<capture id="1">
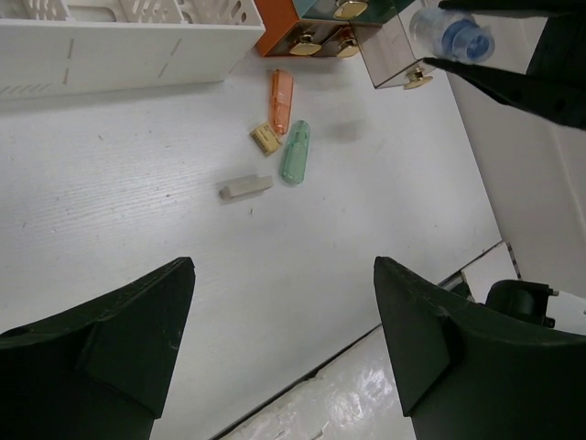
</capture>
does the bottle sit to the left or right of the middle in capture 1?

Right

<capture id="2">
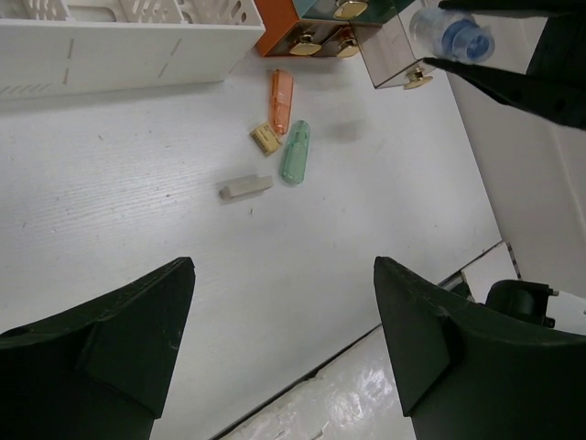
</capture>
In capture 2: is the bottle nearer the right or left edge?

Right

